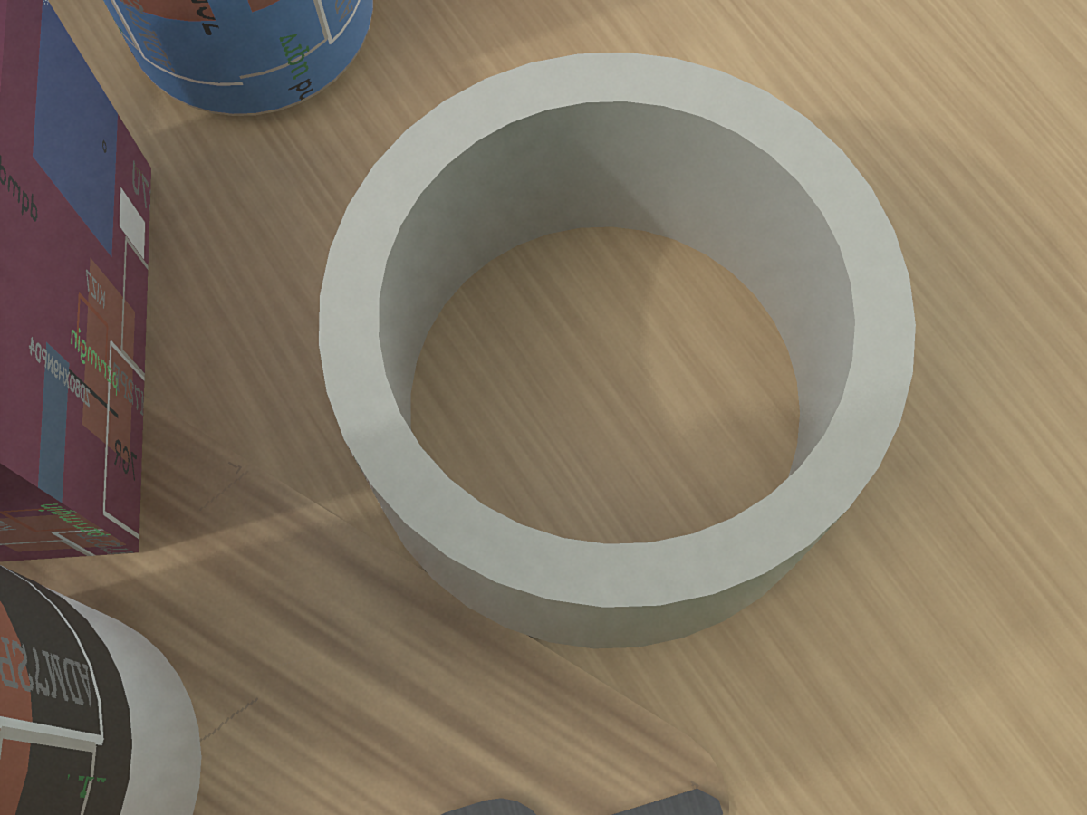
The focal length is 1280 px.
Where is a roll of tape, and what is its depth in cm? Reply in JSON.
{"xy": [656, 178], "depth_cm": 24.0}
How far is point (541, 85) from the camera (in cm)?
21.7
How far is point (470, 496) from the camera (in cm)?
19.5
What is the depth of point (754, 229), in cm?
23.7
